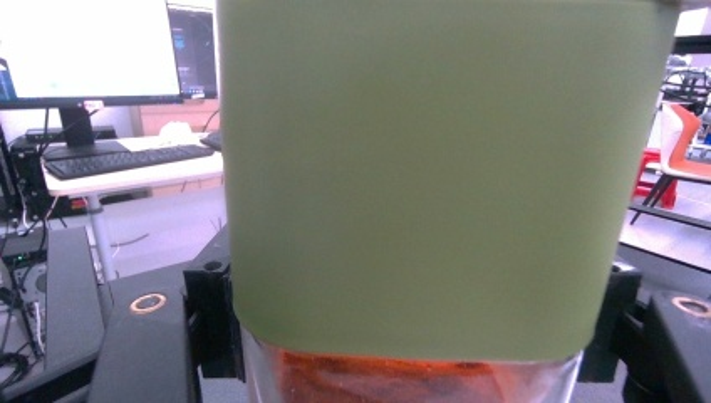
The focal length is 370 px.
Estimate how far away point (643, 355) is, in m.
0.073
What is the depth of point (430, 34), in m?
0.048
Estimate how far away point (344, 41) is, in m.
0.049
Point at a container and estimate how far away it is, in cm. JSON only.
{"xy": [436, 168], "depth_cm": 5.4}
